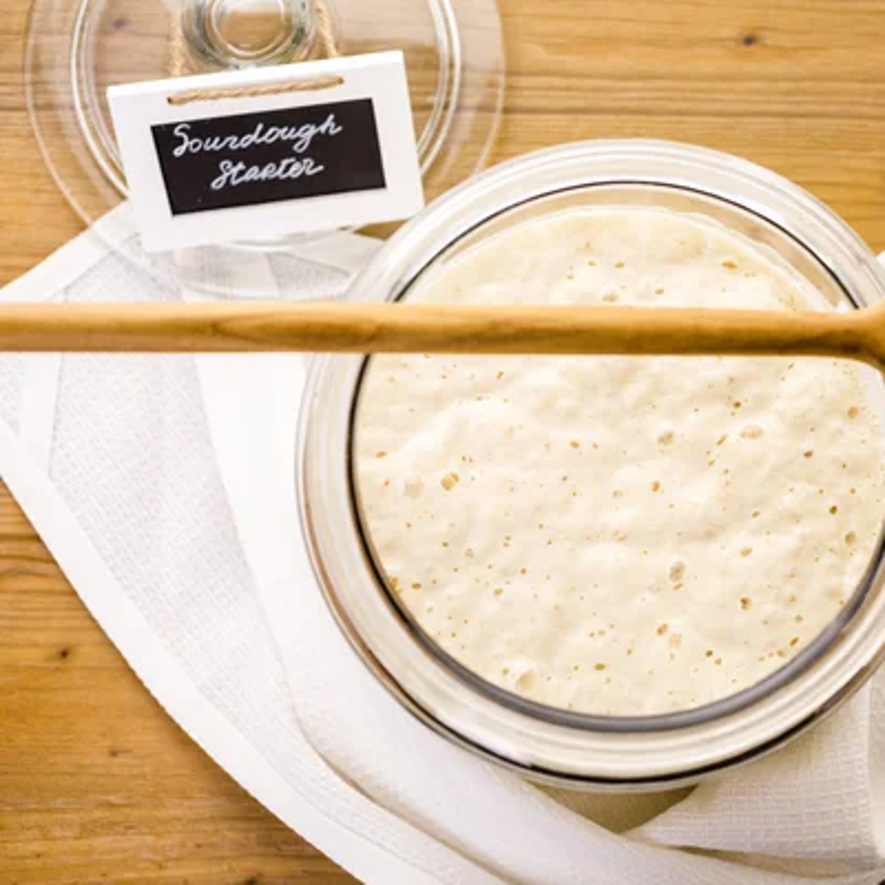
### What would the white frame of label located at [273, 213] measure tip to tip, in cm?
7.7 cm

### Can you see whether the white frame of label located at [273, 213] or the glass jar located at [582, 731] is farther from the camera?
the white frame of label

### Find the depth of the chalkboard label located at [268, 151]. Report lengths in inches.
22.8 in

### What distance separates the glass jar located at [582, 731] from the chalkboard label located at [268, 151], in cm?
18.2 cm

